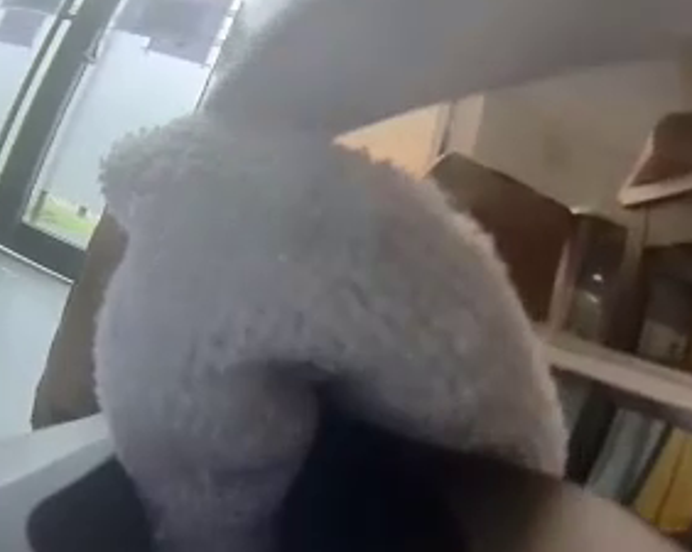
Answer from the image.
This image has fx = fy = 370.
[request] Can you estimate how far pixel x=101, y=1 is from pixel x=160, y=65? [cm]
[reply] Best guess: 53.5 cm.
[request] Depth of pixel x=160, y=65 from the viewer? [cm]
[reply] I'd say 137.5 cm.
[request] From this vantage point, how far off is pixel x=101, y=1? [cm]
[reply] Approximately 125.2 cm.
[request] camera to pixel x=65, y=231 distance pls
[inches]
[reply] It's about 52.2 in away.
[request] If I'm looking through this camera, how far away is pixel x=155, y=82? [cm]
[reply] Roughly 137.8 cm from the viewpoint.
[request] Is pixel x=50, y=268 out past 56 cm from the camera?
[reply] yes
